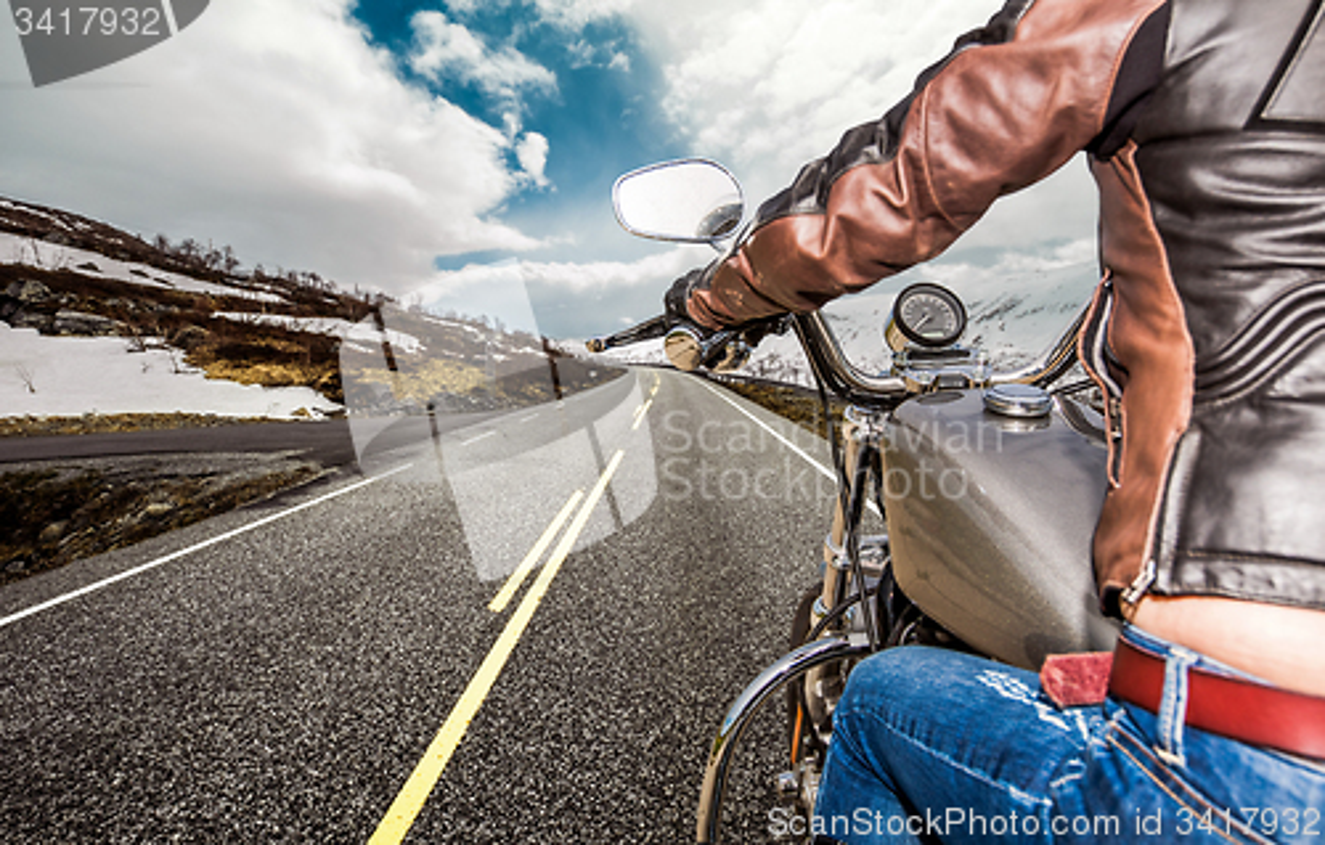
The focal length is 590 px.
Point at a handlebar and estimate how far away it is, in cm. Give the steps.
Location: (846, 372)
Edges: (586, 345), (1069, 366)
Size in the image = sqrt((1069 - 586)^2 + (366 - 345)^2) = 483 px
Real size: about 53.8 cm
Depth = focal length * real size / size in the image = 590 * 53.8 / 483 = 65.7 cm
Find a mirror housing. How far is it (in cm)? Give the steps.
Location: (679, 202)
Edges: (613, 199), (743, 202)
Size in the image = sqrt((743 - 613)^2 + (202 - 199)^2) = 130 px
Real size: about 14.6 cm
Depth = focal length * real size / size in the image = 590 * 14.6 / 130 = 66.3 cm
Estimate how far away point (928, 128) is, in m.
0.408
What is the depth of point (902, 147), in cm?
41.8
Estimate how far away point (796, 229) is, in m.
0.472
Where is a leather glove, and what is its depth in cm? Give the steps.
Location: (703, 337)
Edges: (663, 311), (748, 348)
Size in the image = sqrt((748 - 663)^2 + (348 - 311)^2) = 93 px
Real size: about 10.3 cm
Depth = focal length * real size / size in the image = 590 * 10.3 / 93 = 65.3 cm
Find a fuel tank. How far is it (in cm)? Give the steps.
Location: (997, 523)
Edges: (939, 393), (1056, 652)
Size in the image = sqrt((1056 - 939)^2 + (652 - 393)^2) = 284 px
Real size: about 23.9 cm
Depth = focal length * real size / size in the image = 590 * 23.9 / 284 = 49.7 cm
